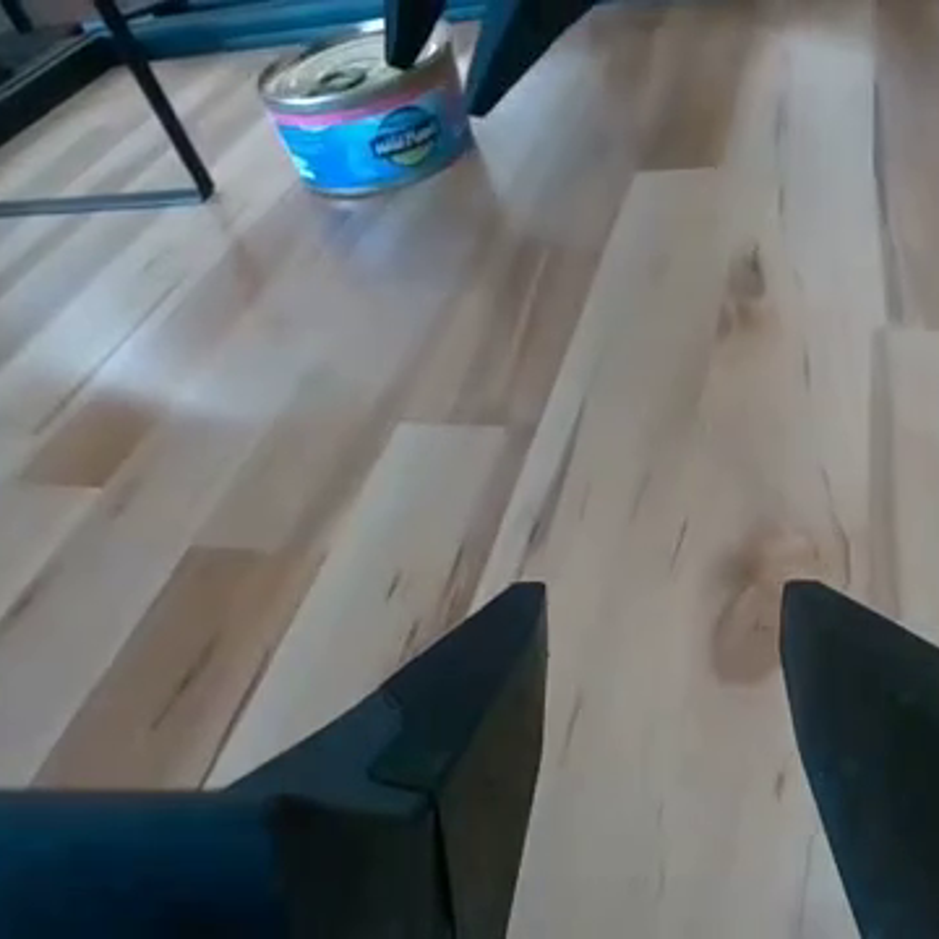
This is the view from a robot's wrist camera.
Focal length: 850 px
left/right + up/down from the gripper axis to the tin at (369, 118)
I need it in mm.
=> 104 millimeters to the left, 76 millimeters up
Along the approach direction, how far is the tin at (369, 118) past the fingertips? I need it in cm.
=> 27.5 centimeters
